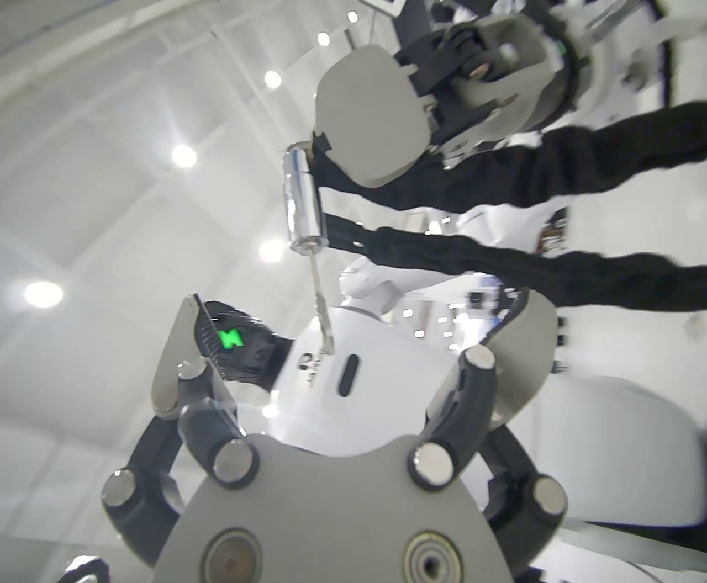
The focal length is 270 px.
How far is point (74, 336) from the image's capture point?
8.093 ft

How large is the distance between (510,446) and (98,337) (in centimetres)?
358.0

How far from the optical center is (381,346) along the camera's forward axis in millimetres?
441

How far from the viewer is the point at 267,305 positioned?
3.853 metres

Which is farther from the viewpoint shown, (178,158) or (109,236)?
(178,158)

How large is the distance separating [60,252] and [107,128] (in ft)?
4.191

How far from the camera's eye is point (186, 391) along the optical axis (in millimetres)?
78

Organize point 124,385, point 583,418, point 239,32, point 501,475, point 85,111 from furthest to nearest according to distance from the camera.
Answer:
point 239,32 → point 124,385 → point 85,111 → point 583,418 → point 501,475

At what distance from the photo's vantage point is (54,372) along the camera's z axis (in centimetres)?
238.2

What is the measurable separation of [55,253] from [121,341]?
1.039 m

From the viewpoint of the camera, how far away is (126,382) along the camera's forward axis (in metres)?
2.798

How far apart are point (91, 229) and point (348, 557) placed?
344.9 cm

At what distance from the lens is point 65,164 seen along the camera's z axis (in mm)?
2276

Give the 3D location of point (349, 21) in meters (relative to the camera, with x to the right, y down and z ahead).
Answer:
(0.194, -4.653, 4.462)

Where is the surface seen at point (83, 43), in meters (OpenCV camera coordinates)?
(-2.421, -2.261, 2.217)

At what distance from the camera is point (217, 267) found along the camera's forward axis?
3.316 m

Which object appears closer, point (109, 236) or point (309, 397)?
point (309, 397)

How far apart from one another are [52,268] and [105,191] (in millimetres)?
862

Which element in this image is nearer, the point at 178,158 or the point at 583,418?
the point at 583,418

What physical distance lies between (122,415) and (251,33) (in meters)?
4.993

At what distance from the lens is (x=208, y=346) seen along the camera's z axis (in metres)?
0.103

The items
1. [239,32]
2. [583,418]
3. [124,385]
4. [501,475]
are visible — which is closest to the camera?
[501,475]

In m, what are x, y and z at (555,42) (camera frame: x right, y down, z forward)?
(0.113, -0.124, 0.122)
